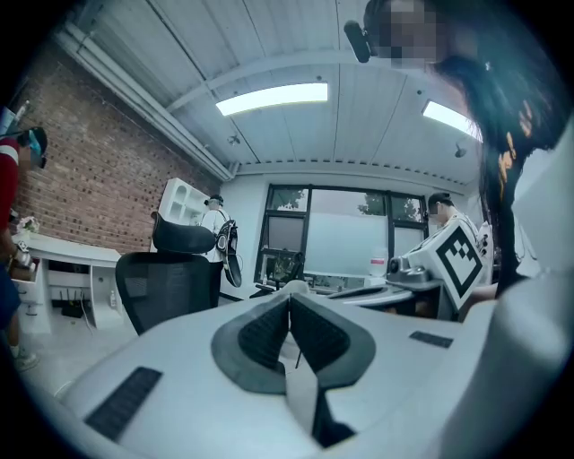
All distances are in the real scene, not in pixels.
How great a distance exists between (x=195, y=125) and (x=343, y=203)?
3032 mm

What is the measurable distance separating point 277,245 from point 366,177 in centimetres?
215.9

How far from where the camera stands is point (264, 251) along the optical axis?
8.988 feet

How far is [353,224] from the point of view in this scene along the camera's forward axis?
2.48m

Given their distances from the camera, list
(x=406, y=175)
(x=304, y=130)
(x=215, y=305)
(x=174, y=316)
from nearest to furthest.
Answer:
(x=174, y=316), (x=215, y=305), (x=304, y=130), (x=406, y=175)

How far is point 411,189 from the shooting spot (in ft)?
7.13

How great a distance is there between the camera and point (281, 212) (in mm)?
2747

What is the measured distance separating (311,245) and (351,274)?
0.94 metres

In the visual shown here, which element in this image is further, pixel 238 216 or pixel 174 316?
pixel 238 216

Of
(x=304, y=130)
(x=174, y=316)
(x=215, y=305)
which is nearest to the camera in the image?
(x=174, y=316)

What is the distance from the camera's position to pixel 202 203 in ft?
7.05

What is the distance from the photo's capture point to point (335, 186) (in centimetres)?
265.6

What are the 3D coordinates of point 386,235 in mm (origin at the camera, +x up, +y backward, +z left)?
(-155, -2301, -1911)

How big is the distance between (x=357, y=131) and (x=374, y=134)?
0.26m

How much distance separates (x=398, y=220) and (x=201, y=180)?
13.022 ft

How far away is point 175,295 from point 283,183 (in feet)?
8.98

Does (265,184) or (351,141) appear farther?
(265,184)

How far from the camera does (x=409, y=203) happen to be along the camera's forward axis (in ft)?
7.50

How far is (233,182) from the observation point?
2819mm

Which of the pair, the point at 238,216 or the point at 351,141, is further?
the point at 238,216

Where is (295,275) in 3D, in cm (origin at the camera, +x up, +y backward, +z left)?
(-68.4, -184.9, -10.8)

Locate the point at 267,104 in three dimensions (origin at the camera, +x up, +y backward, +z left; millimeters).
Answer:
(1259, -1094, 206)

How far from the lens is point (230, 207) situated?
2.70 meters
